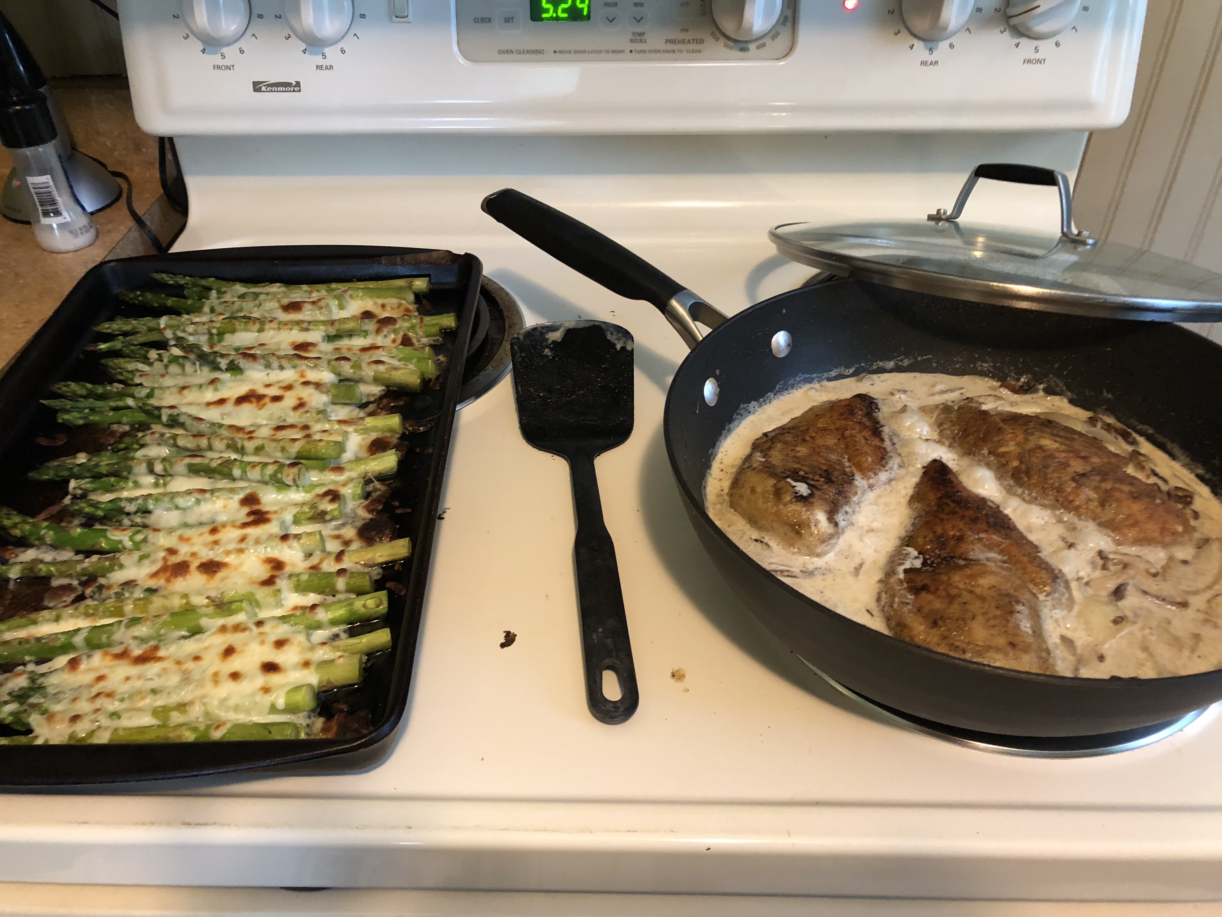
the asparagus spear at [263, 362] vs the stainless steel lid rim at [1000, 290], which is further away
the asparagus spear
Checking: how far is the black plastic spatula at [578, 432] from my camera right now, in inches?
24.3 inches
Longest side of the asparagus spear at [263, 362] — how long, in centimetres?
22.0 centimetres
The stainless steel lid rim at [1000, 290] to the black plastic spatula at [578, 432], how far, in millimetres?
260 millimetres
